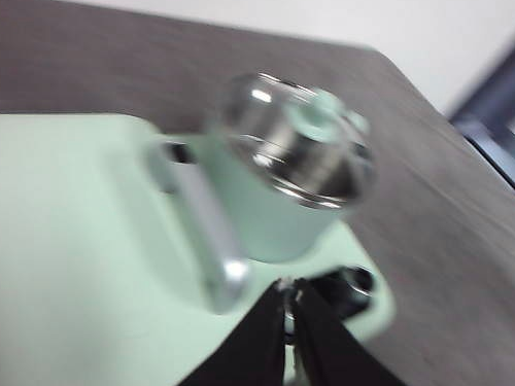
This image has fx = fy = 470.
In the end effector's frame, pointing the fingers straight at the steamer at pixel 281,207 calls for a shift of 0.3 inches to the left and 3.0 inches down.
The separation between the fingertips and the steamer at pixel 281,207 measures 9.7 inches.
